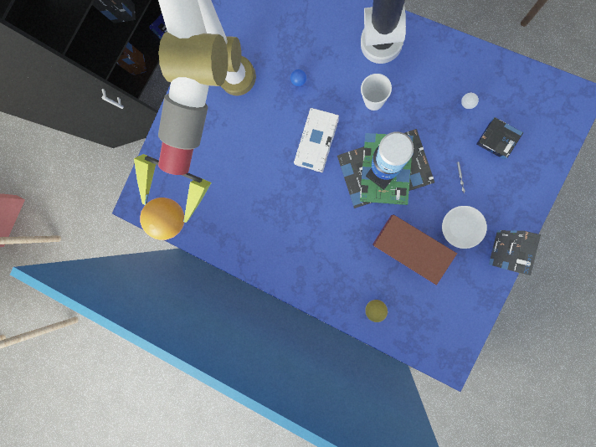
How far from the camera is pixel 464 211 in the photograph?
3.424 ft

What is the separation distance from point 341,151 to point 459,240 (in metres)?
0.380

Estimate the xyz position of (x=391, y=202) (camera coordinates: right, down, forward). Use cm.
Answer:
(24.1, -5.3, 106.4)

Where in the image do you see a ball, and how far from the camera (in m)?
(376, 310), 1.032 m

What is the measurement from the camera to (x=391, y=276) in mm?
1082

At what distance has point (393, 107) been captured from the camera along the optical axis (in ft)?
3.563

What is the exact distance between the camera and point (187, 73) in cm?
64.8

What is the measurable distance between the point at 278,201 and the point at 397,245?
34.0 centimetres

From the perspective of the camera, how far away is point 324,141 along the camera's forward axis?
1073 mm

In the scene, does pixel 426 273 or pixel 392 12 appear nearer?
pixel 392 12

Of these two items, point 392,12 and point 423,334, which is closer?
point 392,12

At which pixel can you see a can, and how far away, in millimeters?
(394, 151), 798 millimeters

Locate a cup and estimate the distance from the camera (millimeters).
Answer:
(376, 90), 1083 millimeters

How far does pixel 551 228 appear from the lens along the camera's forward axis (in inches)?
63.30

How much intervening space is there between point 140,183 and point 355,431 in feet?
2.320

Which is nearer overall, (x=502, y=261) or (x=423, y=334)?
(x=502, y=261)

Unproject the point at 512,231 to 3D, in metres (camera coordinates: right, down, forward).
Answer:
(0.489, 0.018, 0.941)

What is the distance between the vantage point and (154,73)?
184.7 centimetres

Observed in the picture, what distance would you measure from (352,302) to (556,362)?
3.416 ft

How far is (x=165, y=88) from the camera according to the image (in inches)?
72.39
